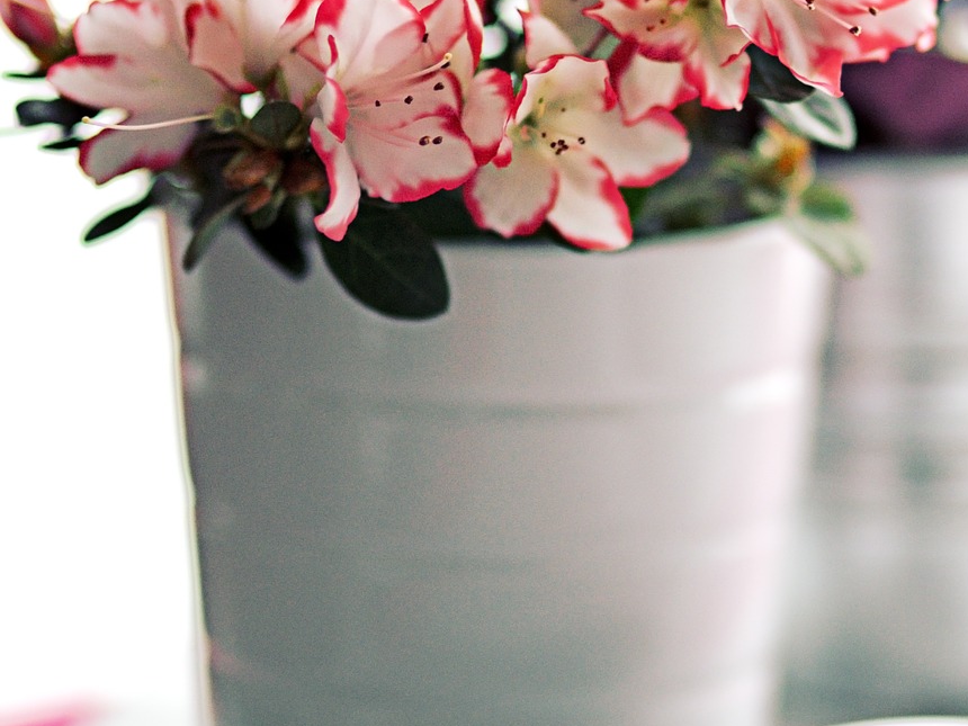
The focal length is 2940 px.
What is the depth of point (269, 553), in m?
0.61
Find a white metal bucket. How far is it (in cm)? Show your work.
Position in the image: (491, 527)
Endpoints: (218, 715), (822, 294)
Span in the image = √((822 - 218)² + (715 - 294)²) = 736 px
True span ≈ 15.1 cm
Depth = focal length · true span / span in the image = 2940 · 15.1 / 736 = 60.3 cm
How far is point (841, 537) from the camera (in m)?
0.71
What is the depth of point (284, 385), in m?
0.59
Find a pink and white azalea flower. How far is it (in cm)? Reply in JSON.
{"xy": [381, 101], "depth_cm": 53.1}
